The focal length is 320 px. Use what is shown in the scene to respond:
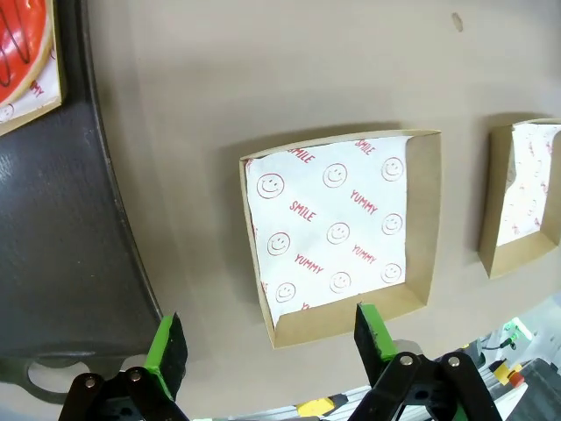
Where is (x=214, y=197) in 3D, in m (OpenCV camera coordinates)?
(-0.040, -0.013, 0.208)

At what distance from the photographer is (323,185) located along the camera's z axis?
8.51 inches

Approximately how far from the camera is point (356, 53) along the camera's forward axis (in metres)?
0.189

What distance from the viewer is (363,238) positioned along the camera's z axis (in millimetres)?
238

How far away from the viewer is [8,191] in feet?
0.561

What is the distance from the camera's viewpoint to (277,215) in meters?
0.217

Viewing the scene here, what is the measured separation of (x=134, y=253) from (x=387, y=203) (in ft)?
0.619

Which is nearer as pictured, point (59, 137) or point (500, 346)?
point (59, 137)

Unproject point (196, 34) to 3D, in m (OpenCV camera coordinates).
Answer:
(-0.048, -0.111, 0.169)

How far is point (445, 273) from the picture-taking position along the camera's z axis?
0.899 ft

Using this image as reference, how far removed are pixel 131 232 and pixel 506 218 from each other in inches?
13.33

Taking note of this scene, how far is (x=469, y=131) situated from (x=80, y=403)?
29.8cm

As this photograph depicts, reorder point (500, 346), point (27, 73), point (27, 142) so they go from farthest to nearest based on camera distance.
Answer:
point (500, 346) → point (27, 142) → point (27, 73)

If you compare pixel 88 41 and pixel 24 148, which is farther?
pixel 24 148

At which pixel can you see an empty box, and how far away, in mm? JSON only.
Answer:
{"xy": [338, 231], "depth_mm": 232}

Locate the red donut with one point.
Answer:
(22, 44)

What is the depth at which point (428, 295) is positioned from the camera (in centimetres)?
23.5

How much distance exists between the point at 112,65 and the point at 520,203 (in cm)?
37.7

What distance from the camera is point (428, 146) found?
19.8cm
